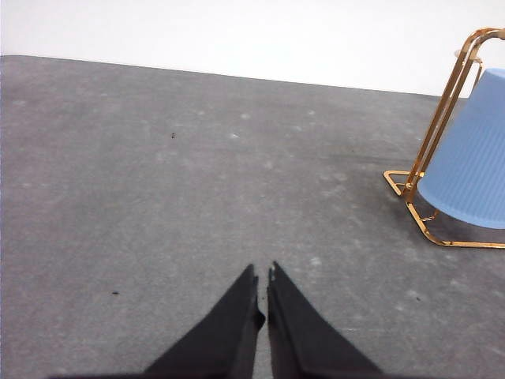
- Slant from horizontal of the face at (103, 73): 0°
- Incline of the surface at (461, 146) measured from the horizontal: 88°
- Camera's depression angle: 34°
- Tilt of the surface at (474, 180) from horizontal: 86°
